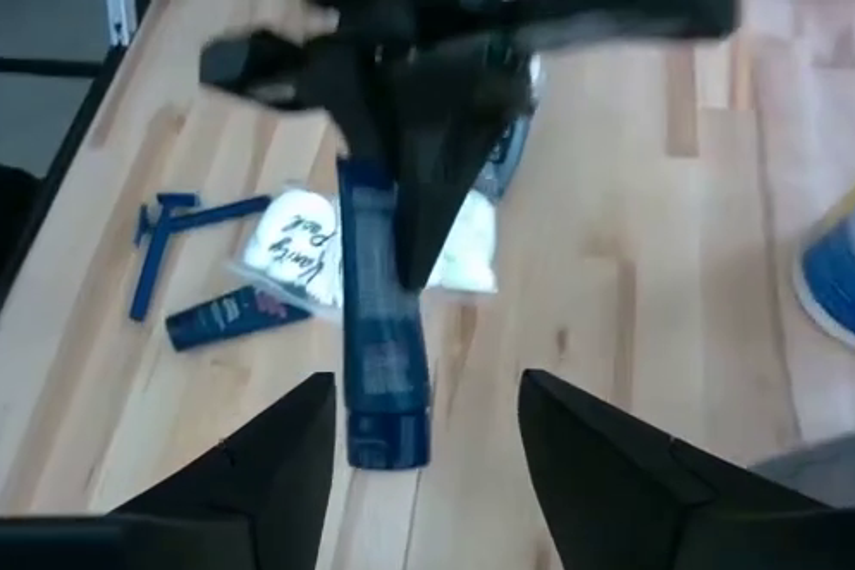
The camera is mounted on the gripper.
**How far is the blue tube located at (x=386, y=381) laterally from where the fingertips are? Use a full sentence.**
The TCP must translate sideways to align with the blue tube located at (x=386, y=381), by 10 mm left.

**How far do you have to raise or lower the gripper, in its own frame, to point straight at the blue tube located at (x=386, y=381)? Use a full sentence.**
The up/down offset of the blue tube located at (x=386, y=381) from the tool axis, in the end effector's frame, is 31 mm down.

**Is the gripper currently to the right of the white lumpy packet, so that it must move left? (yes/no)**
yes

